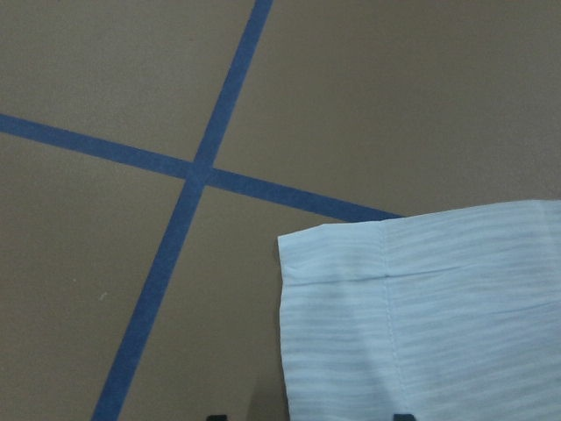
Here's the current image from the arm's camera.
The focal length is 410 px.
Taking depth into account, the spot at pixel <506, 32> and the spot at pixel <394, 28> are 6 cm apart.
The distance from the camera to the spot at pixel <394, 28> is 23 cm.
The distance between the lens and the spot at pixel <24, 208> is 19 cm.
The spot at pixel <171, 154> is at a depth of 20 cm.
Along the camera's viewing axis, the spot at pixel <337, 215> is 19 cm out.
